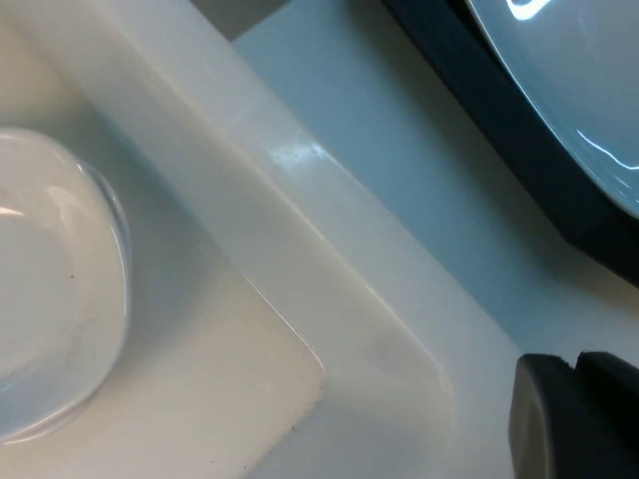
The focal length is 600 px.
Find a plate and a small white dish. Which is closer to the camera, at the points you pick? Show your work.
Plate: pixel (634, 70), depth: about 32.6 cm
Small white dish: pixel (18, 261), depth: about 28.1 cm
Comparison: 28.1 < 32.6
Answer: small white dish
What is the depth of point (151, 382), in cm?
27.7
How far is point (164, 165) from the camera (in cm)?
25.2
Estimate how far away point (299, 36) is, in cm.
31.8
